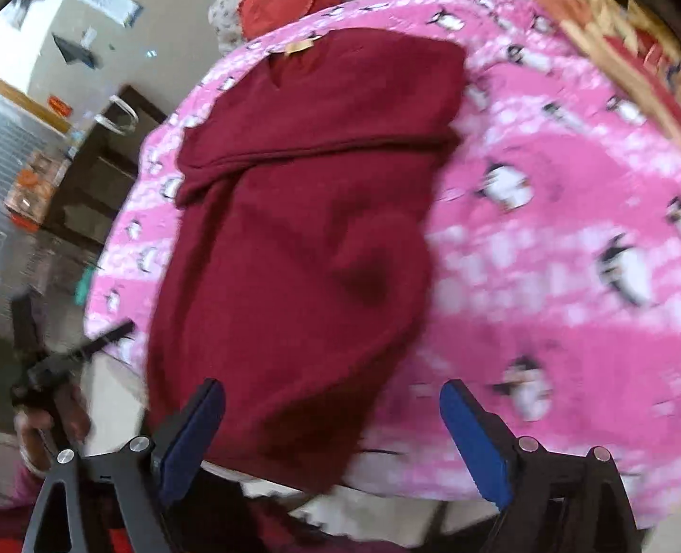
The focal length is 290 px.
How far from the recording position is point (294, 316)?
0.209 meters

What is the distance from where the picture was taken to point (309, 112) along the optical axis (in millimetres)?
273

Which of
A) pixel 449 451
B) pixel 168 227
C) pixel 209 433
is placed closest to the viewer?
pixel 209 433

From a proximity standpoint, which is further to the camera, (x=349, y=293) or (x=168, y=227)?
(x=168, y=227)

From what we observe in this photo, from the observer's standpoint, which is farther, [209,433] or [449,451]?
[449,451]

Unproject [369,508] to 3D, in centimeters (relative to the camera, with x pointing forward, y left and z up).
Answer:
(57.3, -8.3, -58.4)

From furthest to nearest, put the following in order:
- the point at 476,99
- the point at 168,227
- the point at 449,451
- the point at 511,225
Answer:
1. the point at 168,227
2. the point at 476,99
3. the point at 511,225
4. the point at 449,451

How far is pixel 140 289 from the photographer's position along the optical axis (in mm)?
370

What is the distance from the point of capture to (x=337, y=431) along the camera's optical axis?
0.537 ft

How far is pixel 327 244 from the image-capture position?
8.72 inches

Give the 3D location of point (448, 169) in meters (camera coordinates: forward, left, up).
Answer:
(0.216, -0.088, 0.088)

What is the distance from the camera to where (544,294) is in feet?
0.502

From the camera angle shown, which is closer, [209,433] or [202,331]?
[209,433]

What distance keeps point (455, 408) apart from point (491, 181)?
0.164 m

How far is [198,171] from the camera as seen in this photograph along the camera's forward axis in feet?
1.056

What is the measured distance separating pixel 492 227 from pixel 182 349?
0.299 metres

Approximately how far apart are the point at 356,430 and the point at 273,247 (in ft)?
0.515

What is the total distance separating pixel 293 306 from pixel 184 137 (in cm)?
35.0

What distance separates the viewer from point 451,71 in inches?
9.03

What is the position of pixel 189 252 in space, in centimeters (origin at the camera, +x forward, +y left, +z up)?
(29.8, 16.8, 2.9)

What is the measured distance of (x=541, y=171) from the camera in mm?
162

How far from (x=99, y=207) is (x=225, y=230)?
1.563 m

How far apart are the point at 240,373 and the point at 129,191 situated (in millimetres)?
2729
